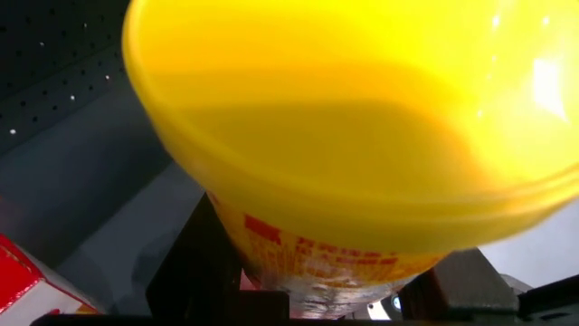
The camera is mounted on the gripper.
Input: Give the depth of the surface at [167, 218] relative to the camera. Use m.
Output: 0.315
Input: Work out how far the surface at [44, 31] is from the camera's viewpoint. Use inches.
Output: 12.6
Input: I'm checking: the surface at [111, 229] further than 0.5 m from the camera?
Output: nope
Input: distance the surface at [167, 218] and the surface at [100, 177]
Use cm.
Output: 9.4
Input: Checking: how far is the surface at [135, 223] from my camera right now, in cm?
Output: 30.6
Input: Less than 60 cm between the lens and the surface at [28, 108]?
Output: yep
